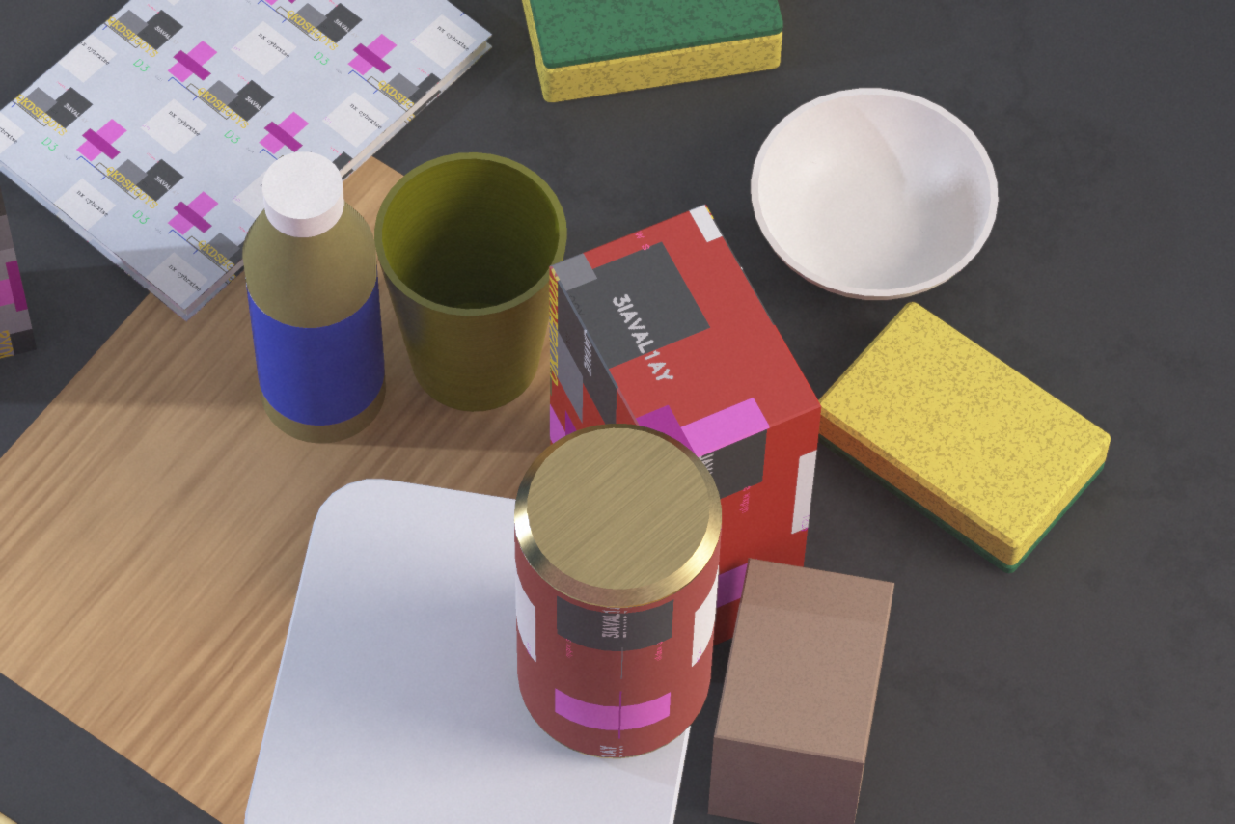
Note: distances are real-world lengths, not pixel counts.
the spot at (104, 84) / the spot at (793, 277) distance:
0.30 m
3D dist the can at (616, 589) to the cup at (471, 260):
0.40 m
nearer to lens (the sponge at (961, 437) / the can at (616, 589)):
the can
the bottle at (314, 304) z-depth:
1.53 m
